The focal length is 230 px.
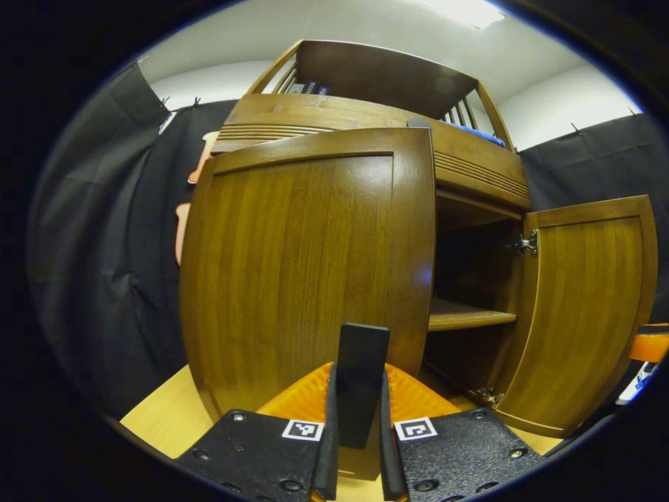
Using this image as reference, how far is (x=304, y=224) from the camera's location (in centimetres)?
17.5

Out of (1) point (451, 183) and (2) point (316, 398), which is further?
(1) point (451, 183)

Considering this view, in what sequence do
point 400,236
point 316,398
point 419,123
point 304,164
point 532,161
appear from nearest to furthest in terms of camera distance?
1. point 316,398
2. point 400,236
3. point 304,164
4. point 419,123
5. point 532,161

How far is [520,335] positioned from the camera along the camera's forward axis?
284 millimetres

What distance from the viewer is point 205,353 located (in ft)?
0.628

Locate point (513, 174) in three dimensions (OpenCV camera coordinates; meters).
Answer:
(0.330, -0.167, 0.294)

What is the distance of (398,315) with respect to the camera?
13.9 centimetres

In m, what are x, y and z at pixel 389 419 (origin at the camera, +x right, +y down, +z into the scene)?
(0.020, 0.077, 0.064)

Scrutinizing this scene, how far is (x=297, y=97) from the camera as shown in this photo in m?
0.266

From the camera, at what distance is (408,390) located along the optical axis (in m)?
0.087

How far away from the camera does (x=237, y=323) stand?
0.593 feet

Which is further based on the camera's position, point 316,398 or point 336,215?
point 336,215

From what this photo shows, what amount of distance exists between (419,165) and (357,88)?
0.673 metres

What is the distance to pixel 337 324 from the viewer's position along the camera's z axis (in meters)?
0.154

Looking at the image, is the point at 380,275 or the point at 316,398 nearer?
the point at 316,398

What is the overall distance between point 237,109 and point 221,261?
26.4 centimetres

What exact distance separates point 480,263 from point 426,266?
43.4 cm

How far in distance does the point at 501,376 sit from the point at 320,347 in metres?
0.440

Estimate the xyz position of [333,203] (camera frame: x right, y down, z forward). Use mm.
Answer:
(-1, -41, 169)

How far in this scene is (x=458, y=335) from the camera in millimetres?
502

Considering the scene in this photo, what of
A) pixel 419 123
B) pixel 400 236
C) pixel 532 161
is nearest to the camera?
pixel 400 236

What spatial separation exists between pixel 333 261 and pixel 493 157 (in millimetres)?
368

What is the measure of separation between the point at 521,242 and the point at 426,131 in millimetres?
344
